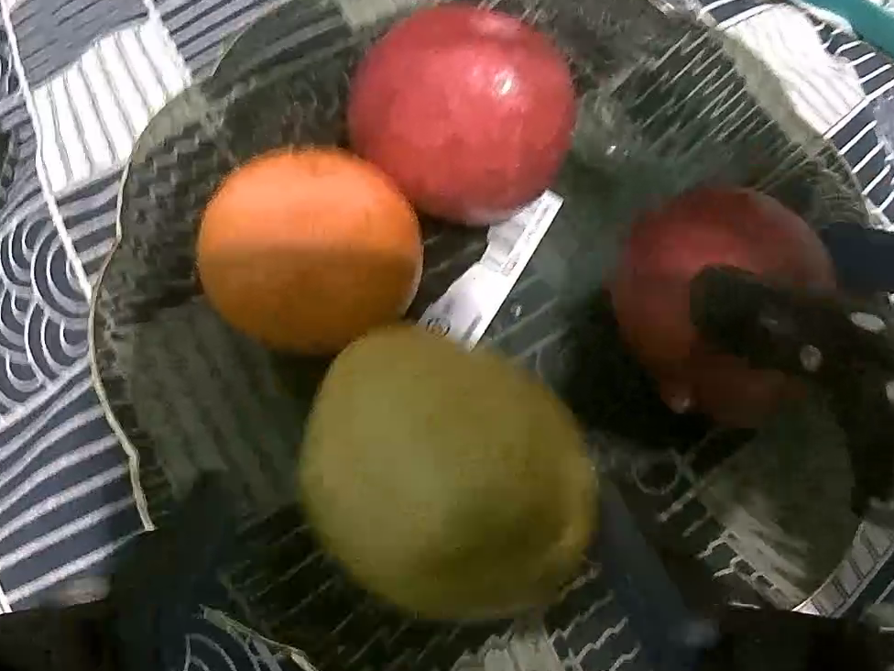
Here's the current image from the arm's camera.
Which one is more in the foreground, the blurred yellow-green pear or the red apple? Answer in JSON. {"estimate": "blurred yellow-green pear"}
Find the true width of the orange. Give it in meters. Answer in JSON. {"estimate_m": 0.062}
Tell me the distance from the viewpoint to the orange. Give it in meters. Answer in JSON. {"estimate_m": 0.135}
